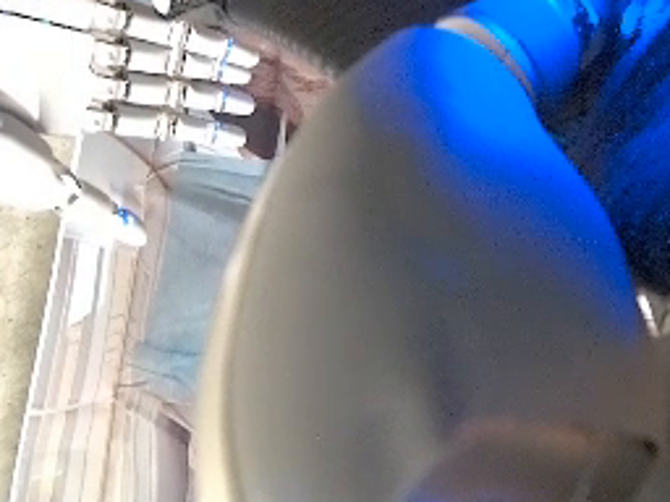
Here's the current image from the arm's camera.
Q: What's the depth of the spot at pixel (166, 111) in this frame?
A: 416 mm.
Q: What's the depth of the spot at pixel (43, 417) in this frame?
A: 987 mm.
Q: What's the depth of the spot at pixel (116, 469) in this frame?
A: 1057 mm.
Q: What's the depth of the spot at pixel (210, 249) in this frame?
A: 872 mm.
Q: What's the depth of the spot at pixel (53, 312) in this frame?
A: 948 mm.
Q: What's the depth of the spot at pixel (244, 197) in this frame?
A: 829 mm.
